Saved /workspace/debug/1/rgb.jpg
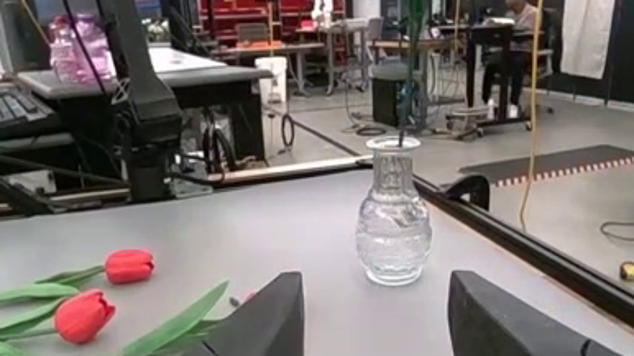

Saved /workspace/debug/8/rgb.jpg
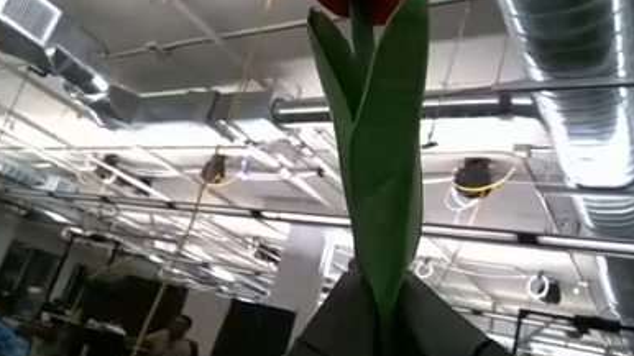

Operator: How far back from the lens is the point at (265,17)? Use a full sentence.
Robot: The distance from the camera to the point at (265,17) is 336.4 cm.
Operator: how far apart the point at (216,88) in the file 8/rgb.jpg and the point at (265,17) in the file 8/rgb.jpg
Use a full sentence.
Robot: Measured in 3D, the distance from the point at (216,88) in the file 8/rgb.jpg to the point at (265,17) in the file 8/rgb.jpg is 107.2 cm.
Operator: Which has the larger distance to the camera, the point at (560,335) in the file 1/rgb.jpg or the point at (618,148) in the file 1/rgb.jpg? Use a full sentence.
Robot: Between the point at (560,335) in the file 1/rgb.jpg and the point at (618,148) in the file 1/rgb.jpg, the one lying at greater depth is the point at (618,148) in the file 1/rgb.jpg.
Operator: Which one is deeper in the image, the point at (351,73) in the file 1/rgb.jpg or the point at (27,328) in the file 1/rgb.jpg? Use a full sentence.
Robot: Comparing how far the point at (27,328) in the file 1/rgb.jpg and the point at (351,73) in the file 1/rgb.jpg are from the camera, the farther is the point at (351,73) in the file 1/rgb.jpg.
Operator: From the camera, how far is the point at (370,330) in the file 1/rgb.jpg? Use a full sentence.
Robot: From where the picture was taken, the point at (370,330) in the file 1/rgb.jpg is about 42.9 cm away.
